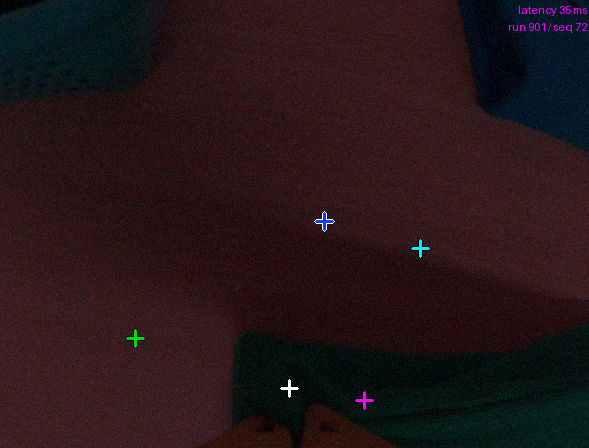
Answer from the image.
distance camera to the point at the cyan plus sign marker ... 167 millimetres
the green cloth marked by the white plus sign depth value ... 84 millimetres
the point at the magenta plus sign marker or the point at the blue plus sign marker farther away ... the point at the blue plus sign marker
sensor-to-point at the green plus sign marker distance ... 142 millimetres
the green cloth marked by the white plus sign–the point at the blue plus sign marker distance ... 88 millimetres
